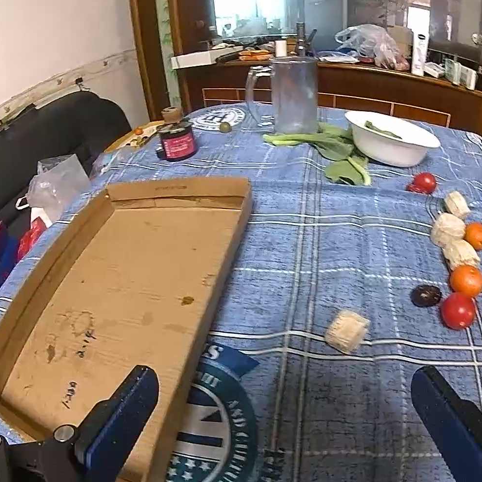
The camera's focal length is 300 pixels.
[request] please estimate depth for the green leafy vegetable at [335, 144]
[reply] About 42 cm from the camera.
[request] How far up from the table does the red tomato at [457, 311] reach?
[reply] Its top is 2 cm up.
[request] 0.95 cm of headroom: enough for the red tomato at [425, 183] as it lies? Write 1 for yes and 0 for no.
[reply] 0
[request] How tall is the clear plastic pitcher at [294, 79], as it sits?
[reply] Its top is 14 cm up.
